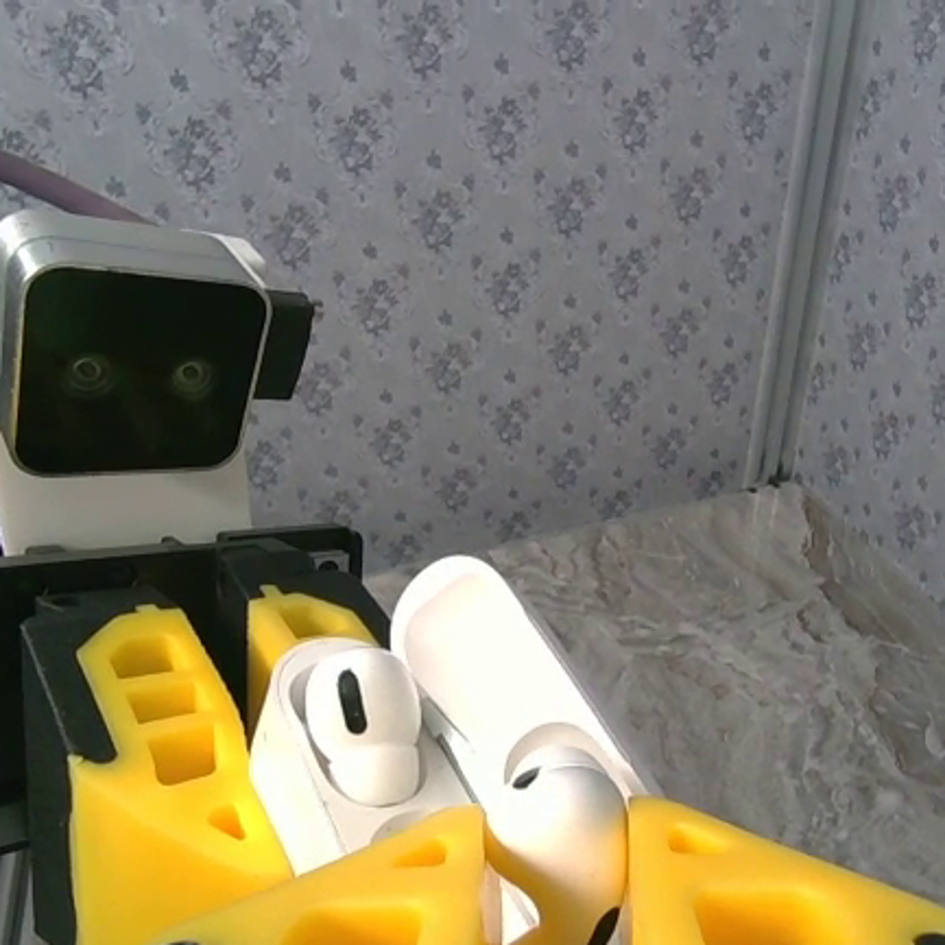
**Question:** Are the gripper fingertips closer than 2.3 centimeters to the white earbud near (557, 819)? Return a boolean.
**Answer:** True

